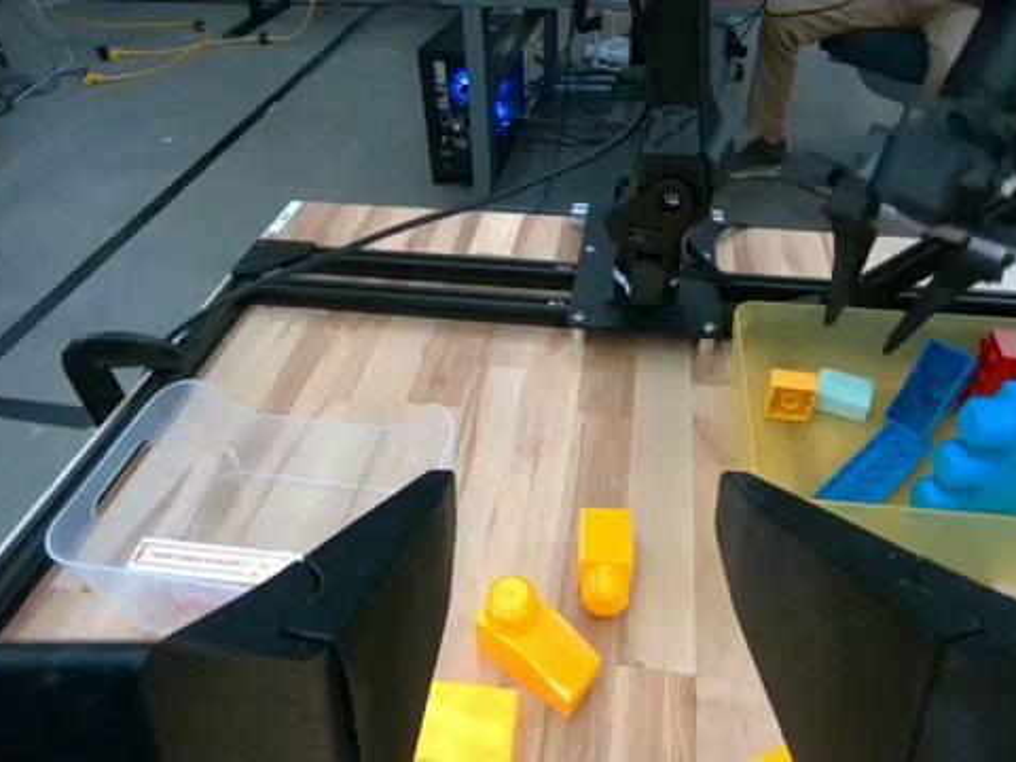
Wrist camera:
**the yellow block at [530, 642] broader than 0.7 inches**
yes

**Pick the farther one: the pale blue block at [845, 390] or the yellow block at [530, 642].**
the pale blue block

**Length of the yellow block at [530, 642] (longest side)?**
6.8 centimeters

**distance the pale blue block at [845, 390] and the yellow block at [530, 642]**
31.0 centimeters

